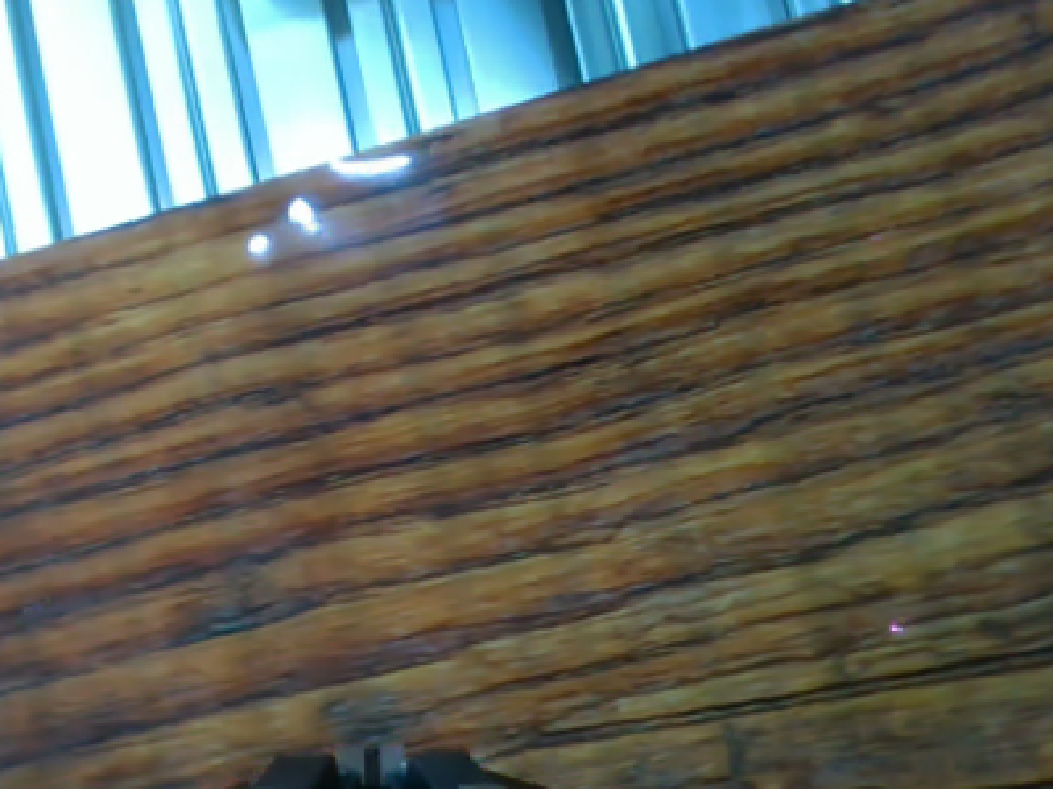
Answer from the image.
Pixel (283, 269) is 0.0 inches above the table.
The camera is 17.0 inches above the table.
